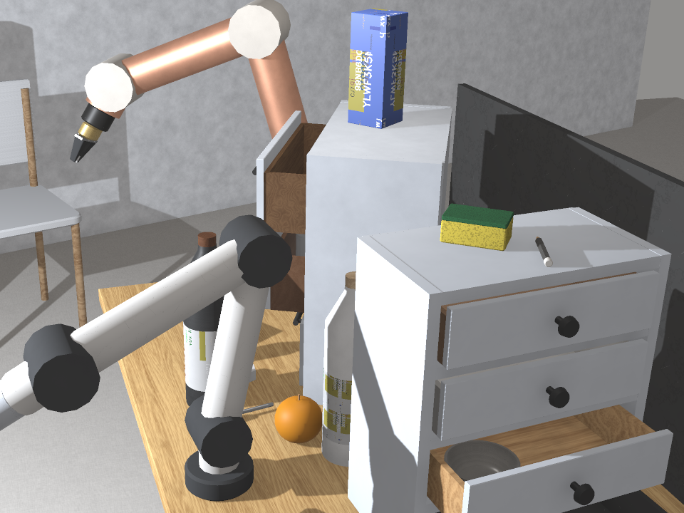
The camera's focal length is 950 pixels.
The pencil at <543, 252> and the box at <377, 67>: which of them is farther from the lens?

the box

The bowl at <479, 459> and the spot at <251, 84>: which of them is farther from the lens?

the spot at <251, 84>

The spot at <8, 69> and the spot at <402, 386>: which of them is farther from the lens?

the spot at <8, 69>

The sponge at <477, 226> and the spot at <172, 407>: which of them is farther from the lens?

the spot at <172, 407>

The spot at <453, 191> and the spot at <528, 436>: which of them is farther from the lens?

the spot at <453, 191>

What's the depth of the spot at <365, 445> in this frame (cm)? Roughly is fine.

134 cm

